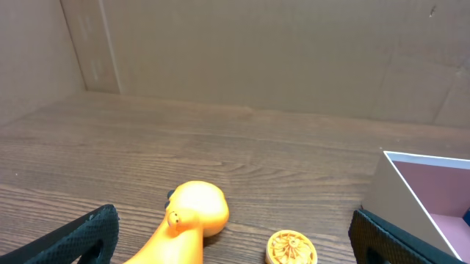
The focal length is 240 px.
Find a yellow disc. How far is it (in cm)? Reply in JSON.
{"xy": [291, 246], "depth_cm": 24.9}
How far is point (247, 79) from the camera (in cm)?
58.6
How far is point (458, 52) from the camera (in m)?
0.488
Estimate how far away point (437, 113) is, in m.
0.554
